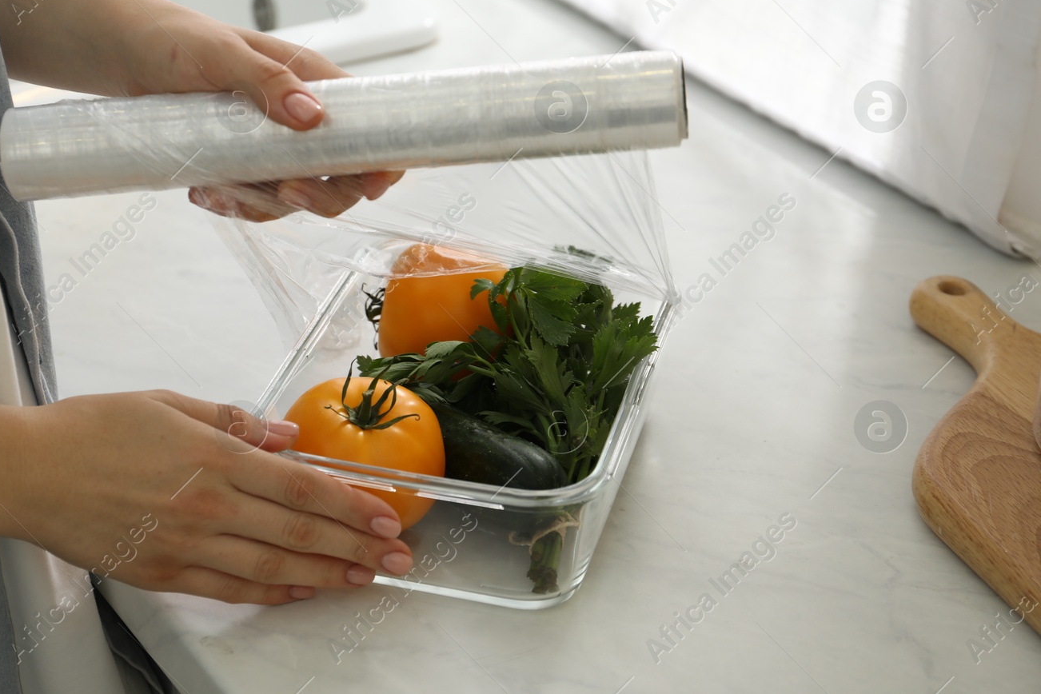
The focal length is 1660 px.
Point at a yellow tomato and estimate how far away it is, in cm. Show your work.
Pixel: (372, 433)
Endpoints: (305, 392), (443, 474)
Size in the image = √((443 − 305)² + (474 − 392)²) = 161 px
Physical size ≈ 7.0 cm
Distance = focal length × physical size ÷ size in the image = 1660 × 7.0 ÷ 161 = 72.2 cm
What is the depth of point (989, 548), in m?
0.742
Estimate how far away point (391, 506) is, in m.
0.719
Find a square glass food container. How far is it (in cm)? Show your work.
Pixel: (467, 512)
Endpoints: (290, 354), (586, 565)
Size in the image = √((586 − 290)² + (565 − 354)²) = 364 px
Physical size ≈ 15.9 cm
Distance = focal length × physical size ÷ size in the image = 1660 × 15.9 ÷ 364 = 72.5 cm
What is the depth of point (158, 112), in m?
0.716
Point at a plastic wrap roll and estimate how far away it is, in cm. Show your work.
Pixel: (349, 129)
Endpoints: (1, 154), (682, 98)
Size in the image = √((682 − 1)² + (154 − 98)²) = 683 px
Physical size ≈ 28.9 cm
Distance = focal length × physical size ÷ size in the image = 1660 × 28.9 ÷ 683 = 70.2 cm
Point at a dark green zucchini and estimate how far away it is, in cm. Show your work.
Pixel: (494, 454)
Endpoints: (432, 410), (565, 484)
Size in the image = √((565 − 432)² + (484 − 410)²) = 152 px
Physical size ≈ 6.6 cm
Distance = focal length × physical size ÷ size in the image = 1660 × 6.6 ÷ 152 = 72.1 cm
